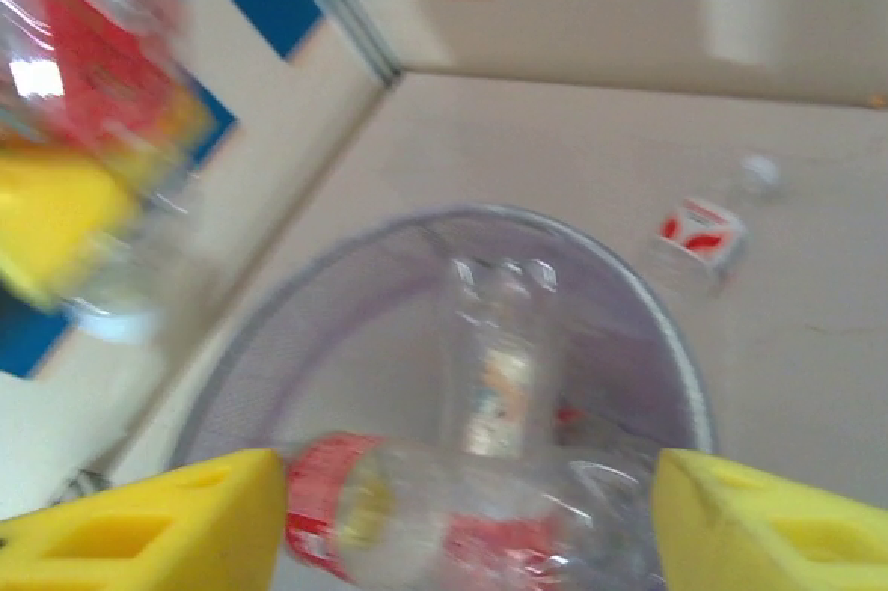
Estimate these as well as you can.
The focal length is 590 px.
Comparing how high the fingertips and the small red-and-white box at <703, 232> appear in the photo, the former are lower.
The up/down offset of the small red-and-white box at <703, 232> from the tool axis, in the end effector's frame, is 0.119 m down.
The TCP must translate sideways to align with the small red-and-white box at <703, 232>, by 0.191 m right.
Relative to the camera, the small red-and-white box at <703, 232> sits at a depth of 0.480 m.
